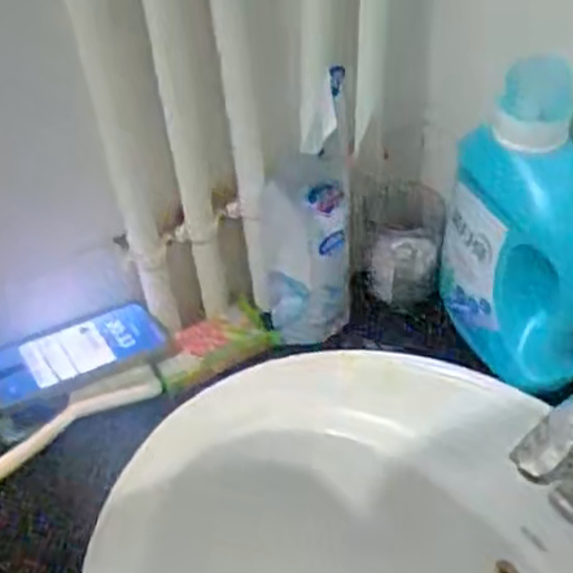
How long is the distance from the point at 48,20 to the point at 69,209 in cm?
15.9

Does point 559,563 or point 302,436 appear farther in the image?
point 302,436

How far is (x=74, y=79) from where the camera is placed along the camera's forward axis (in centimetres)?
68.2

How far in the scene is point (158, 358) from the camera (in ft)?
2.53

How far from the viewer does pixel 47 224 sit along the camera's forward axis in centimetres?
74.9

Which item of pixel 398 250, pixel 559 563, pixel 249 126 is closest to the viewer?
pixel 559 563

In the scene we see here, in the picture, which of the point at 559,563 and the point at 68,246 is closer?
the point at 559,563

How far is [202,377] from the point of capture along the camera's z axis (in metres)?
0.77

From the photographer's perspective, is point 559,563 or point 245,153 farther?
point 245,153

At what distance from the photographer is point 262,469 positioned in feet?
2.43

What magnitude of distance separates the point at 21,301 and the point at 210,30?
282mm

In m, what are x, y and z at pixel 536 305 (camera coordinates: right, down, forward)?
(0.210, 0.016, 0.714)

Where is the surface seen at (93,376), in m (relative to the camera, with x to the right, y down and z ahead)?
(-0.165, 0.078, 0.753)

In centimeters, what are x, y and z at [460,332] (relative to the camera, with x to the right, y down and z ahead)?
(16.1, 4.2, 78.9)

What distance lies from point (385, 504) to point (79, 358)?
291 mm

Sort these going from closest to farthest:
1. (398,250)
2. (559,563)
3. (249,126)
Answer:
1. (559,563)
2. (249,126)
3. (398,250)

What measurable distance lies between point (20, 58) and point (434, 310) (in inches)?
16.51

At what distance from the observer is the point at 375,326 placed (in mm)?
841

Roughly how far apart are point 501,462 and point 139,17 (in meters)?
0.45

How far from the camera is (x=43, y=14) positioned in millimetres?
649

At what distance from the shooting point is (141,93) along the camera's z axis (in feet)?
2.32

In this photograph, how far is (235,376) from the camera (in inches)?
30.47

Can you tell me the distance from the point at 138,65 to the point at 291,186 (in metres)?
0.15
